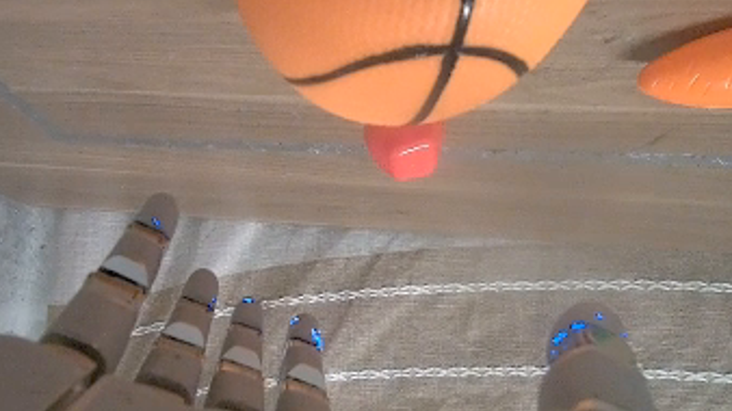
Query: Depth of pixel x=286, y=191 from the viewer (m)? Roughly is fine.
Result: 0.58 metres
Query: From this vantage point, how far off is pixel x=46, y=70 (m)? Roughly is fine.
Result: 0.35 metres
Query: For this image, is the camera closer to pixel x=256, y=104 or not, when compared with pixel x=46, y=206?
Result: yep
Query: What's the distance from my viewpoint to pixel x=689, y=223 (m)? Roughly is fine.
Result: 0.61 metres
Query: How far away from the viewer does pixel x=401, y=169 sit (m)? Roughly is fine.
Result: 0.36 metres
Query: How far would I have to move to get from pixel x=200, y=70 to pixel x=256, y=104 in a straight line (m)? Roughly is fine.
Result: 0.05 metres
Query: What's the camera's distance to pixel x=200, y=70 (m)? Roughly is fine.
Result: 0.35 metres
